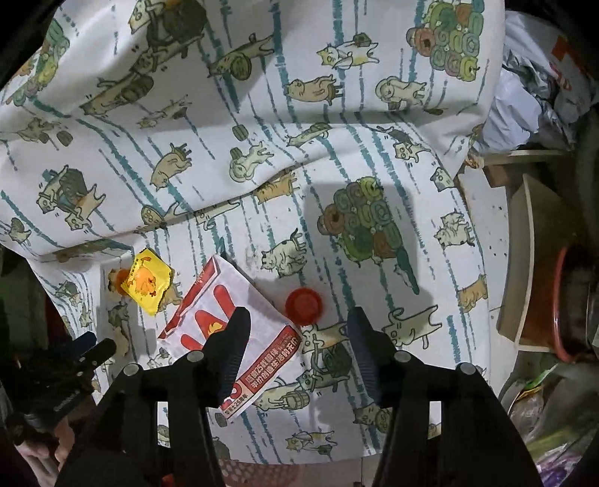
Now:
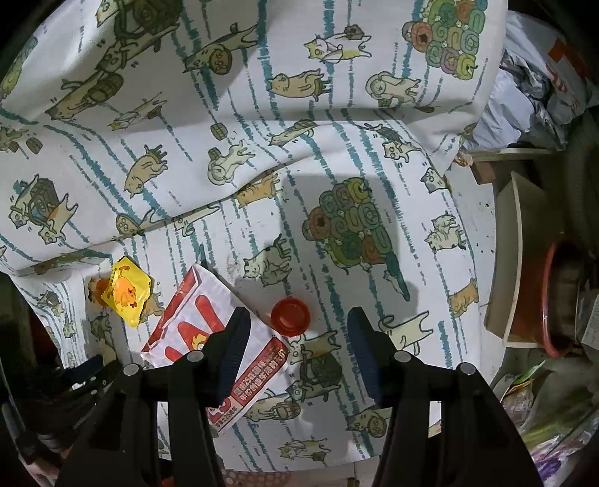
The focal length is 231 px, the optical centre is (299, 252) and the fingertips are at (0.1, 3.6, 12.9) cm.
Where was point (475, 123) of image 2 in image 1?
[482, 124]
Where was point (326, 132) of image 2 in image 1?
[340, 134]
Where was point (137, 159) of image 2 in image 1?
[163, 155]
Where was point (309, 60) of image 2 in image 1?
[322, 67]
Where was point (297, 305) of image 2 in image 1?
[311, 295]
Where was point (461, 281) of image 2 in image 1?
[470, 277]
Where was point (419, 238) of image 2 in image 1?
[429, 234]
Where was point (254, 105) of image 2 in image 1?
[272, 108]
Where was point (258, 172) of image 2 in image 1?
[276, 171]
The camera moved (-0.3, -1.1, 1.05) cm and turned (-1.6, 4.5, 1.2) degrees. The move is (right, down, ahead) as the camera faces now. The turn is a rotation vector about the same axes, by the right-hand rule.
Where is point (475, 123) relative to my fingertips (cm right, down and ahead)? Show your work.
Same point in image 1: (482, 124)
Lens distortion: too large to triangulate
Depth by eye ~ 15.4 cm
Right of the camera ~ 17.9 cm
Down from the camera ~ -13.0 cm
Offset = (right, down, depth) - fingertips = (17.9, -13.0, 15.4) - (0.1, 3.6, 12.9) = (17.8, -16.6, 2.5) cm
Would the fingertips close on that exact spot? no
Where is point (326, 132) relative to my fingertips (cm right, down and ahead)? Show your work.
Same point in image 1: (340, 134)
Lens distortion: too large to triangulate
Depth by eye ~ 17.8 cm
Right of the camera ~ 2.4 cm
Down from the camera ~ -10.3 cm
Offset = (right, down, depth) - fingertips = (2.4, -10.3, 17.8) - (0.1, 3.6, 12.9) = (2.3, -13.9, 4.9) cm
Would the fingertips close on that exact spot? no
